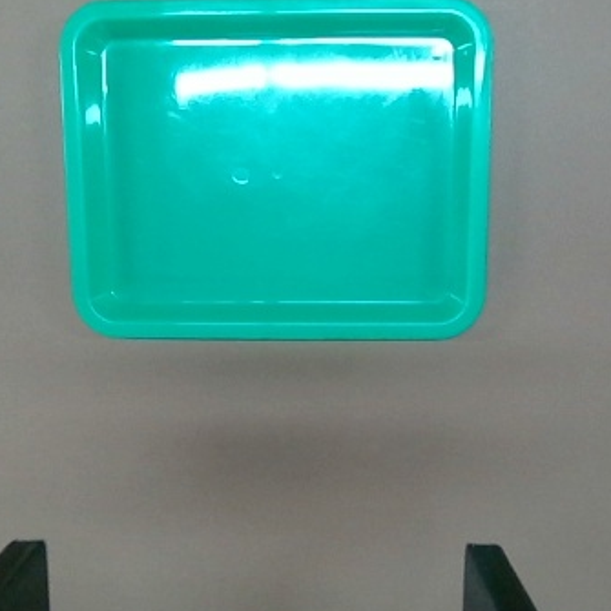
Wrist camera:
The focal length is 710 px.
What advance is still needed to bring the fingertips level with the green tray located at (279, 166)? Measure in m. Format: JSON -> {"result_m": 0.425}
